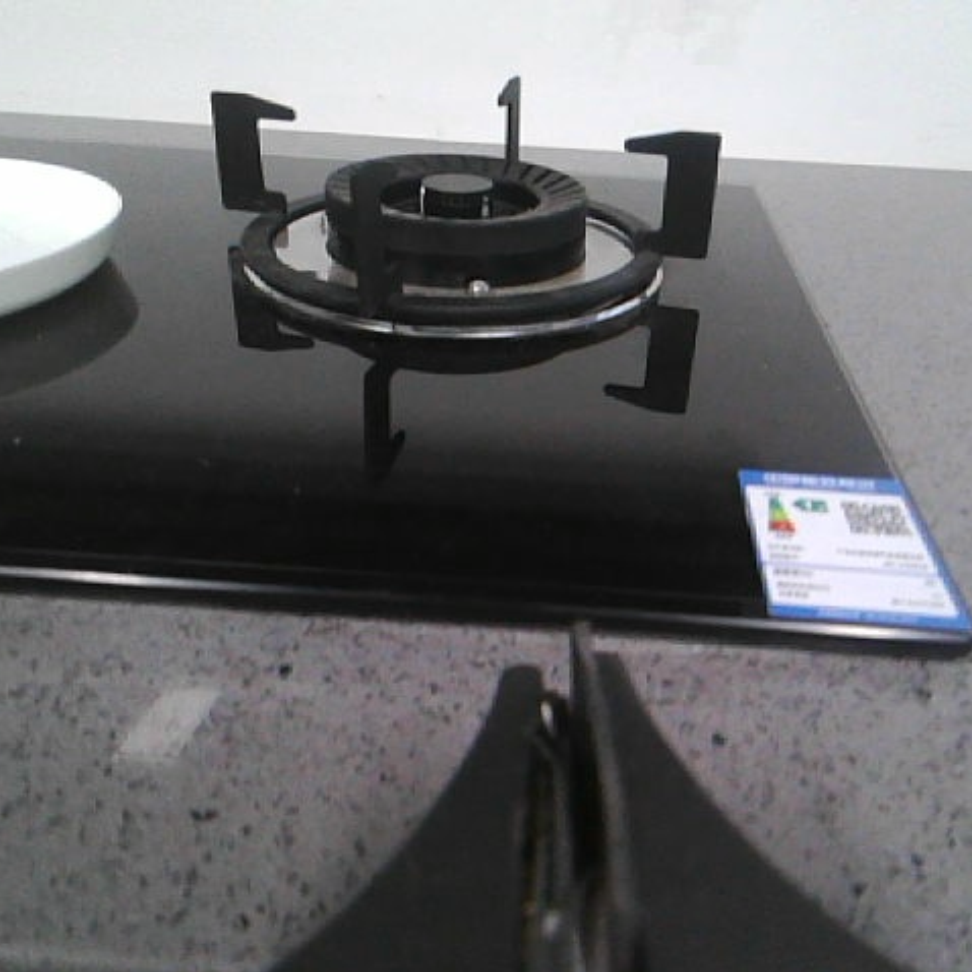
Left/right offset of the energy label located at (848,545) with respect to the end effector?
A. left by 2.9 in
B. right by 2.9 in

B

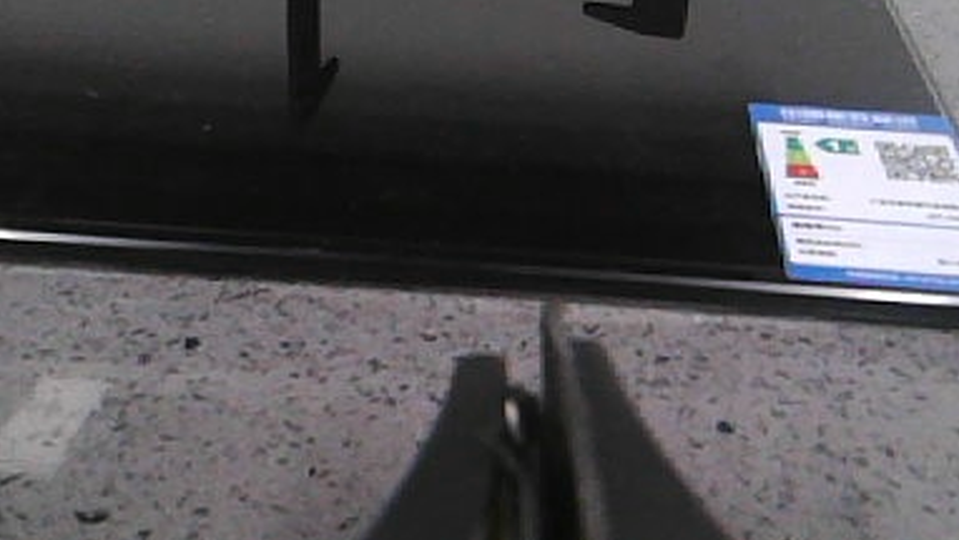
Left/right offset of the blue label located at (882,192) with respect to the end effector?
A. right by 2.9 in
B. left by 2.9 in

A

